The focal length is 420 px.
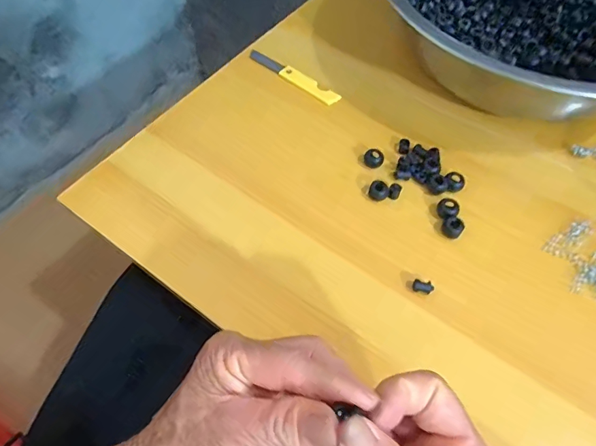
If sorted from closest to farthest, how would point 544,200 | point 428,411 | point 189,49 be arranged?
point 428,411, point 544,200, point 189,49

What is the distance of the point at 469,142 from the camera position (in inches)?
15.53

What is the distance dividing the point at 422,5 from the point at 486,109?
145 millimetres

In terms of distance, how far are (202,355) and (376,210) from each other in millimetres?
206

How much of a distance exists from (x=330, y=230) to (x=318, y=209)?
0.021 metres

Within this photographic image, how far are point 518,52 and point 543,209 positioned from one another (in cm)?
19.5

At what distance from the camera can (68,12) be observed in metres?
0.855

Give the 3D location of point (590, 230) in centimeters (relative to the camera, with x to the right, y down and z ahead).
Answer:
(23.9, 0.6, 34.4)

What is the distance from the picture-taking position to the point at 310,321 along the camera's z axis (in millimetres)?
366

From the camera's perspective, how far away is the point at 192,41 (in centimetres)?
106.2

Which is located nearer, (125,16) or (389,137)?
(389,137)

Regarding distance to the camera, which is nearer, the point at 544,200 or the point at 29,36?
the point at 544,200

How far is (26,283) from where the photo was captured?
922 mm

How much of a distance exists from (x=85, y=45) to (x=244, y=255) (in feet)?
2.693

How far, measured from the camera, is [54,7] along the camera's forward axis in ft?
2.721

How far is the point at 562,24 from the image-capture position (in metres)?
0.457

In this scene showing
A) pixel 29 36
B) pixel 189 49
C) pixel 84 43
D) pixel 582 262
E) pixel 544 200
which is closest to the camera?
pixel 582 262

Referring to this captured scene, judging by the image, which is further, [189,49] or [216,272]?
[189,49]

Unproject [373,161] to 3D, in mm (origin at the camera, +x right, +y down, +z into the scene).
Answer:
(68, -56, 380)

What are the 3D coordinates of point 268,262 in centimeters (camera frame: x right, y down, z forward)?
(-2.5, 3.4, 36.2)

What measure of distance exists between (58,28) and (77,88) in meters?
0.141

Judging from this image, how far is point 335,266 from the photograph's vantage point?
0.369 m

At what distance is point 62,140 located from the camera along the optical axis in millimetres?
1013
